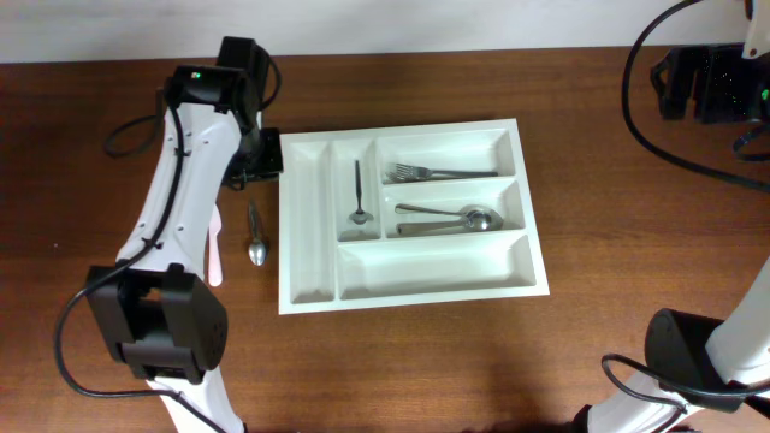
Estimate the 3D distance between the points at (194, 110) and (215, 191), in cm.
8.3
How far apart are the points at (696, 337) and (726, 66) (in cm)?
23.7
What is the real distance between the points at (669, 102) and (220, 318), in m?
0.469
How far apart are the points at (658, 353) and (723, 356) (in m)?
0.082
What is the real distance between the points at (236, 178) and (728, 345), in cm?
57.4
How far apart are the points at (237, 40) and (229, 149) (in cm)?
16.0
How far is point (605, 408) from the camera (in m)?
0.658
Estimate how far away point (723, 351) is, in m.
0.431
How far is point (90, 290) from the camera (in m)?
0.455
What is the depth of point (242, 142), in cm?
64.2
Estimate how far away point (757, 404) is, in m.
0.468
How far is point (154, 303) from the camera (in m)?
0.518
